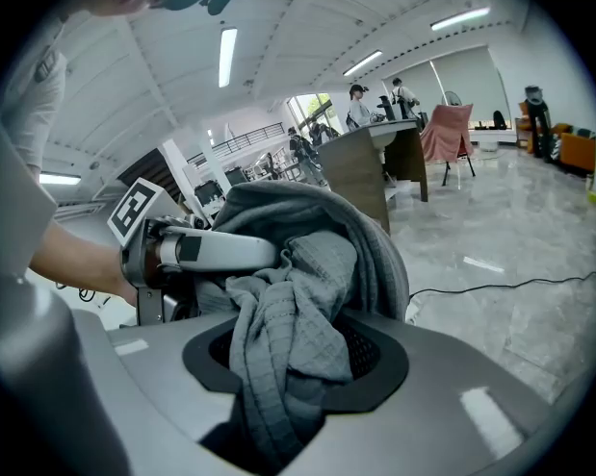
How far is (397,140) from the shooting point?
0.978 m

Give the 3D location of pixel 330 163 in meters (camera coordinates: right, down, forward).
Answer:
(0.223, -0.504, 0.915)

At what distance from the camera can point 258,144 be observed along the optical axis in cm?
699.6

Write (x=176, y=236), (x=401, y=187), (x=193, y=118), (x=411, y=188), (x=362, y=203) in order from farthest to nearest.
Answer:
1. (x=193, y=118)
2. (x=411, y=188)
3. (x=401, y=187)
4. (x=362, y=203)
5. (x=176, y=236)

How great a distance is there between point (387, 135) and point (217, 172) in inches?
119.87

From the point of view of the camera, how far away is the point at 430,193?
1.140m

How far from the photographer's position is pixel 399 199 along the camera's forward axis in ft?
4.298

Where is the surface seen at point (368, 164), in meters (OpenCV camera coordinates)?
(0.376, -0.391, 0.688)

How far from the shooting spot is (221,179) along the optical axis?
2718 millimetres

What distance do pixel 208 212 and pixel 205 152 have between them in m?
1.328

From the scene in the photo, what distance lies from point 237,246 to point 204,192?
3.507 m

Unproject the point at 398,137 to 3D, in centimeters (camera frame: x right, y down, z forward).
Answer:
(85.6, -86.0, 94.7)

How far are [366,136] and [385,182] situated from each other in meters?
0.698

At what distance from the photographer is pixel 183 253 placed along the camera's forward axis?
93mm

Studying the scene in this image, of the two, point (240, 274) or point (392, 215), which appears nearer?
point (240, 274)

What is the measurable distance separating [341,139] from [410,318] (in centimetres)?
95.0

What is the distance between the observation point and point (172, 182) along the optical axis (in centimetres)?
319.9

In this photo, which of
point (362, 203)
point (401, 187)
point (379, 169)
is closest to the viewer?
point (379, 169)

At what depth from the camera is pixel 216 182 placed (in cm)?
296.3

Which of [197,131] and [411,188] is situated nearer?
[411,188]

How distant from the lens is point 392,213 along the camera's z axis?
45.48 inches

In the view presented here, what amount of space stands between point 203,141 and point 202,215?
64.23 inches
